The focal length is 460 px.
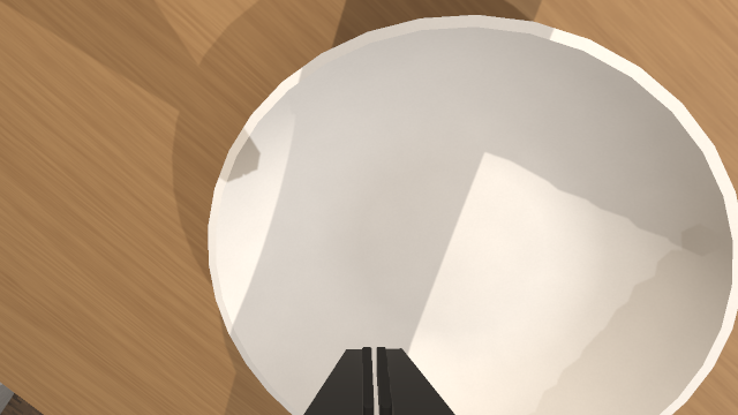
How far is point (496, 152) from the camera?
0.163 m

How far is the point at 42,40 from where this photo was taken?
18.5 cm

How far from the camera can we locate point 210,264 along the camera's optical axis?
166 millimetres

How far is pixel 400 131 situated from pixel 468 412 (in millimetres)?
119

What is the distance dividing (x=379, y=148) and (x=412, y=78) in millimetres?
31

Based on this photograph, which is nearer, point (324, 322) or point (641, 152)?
point (641, 152)

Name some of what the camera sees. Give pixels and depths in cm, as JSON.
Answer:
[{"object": "bowl", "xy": [479, 224], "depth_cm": 17.4}]

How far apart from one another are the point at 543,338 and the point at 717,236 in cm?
7.3

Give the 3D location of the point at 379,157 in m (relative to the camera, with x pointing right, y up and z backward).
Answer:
(0.004, 0.019, -0.172)

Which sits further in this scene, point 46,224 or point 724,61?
point 46,224

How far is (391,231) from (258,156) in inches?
2.34

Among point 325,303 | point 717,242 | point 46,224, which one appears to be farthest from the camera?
point 46,224

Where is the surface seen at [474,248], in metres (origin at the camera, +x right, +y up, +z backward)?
(0.041, -0.016, -0.177)

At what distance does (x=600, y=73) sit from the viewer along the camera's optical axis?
0.124 m

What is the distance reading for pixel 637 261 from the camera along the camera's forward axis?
6.20 inches

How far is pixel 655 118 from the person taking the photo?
126 mm

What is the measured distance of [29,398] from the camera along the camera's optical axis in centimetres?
26.6

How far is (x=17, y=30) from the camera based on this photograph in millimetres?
185
